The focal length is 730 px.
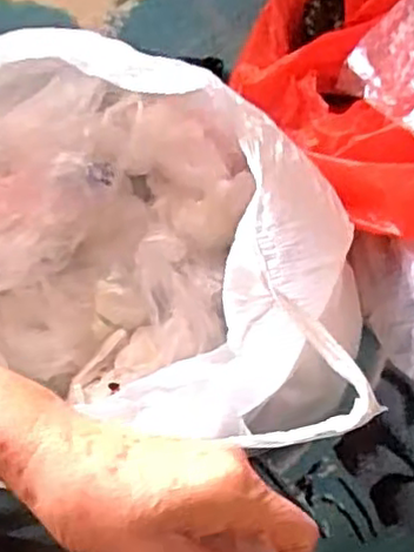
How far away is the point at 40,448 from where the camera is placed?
30.4cm

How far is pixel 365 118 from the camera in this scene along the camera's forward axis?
546 millimetres

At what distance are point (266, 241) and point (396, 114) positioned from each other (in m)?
0.18

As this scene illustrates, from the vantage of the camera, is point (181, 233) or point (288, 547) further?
point (181, 233)

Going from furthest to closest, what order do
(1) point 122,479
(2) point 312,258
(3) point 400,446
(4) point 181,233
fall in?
(4) point 181,233
(3) point 400,446
(2) point 312,258
(1) point 122,479

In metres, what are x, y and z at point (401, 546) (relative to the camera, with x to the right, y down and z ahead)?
(0.147, 0.205, 0.513)

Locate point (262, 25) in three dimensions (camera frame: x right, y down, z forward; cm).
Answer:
(5.2, -21.3, 68.1)

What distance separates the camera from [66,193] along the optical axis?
56.0 cm

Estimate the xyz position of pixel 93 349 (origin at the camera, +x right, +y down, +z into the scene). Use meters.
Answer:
(-0.082, 0.056, 0.542)

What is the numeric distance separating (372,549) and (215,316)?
8.35 inches

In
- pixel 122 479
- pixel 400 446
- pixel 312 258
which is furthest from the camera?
pixel 400 446

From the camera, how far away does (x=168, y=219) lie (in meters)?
0.59

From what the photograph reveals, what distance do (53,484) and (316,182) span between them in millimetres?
261

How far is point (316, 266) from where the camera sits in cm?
45.6

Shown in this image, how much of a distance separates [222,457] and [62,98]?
1.060 ft

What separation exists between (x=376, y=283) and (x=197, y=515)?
12.48 inches

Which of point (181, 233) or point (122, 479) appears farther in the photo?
point (181, 233)

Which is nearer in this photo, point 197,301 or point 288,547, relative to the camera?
point 288,547

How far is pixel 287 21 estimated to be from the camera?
679mm

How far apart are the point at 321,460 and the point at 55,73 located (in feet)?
1.07

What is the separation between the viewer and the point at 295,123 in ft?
2.06

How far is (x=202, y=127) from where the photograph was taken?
1.828 ft

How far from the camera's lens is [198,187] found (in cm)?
57.4
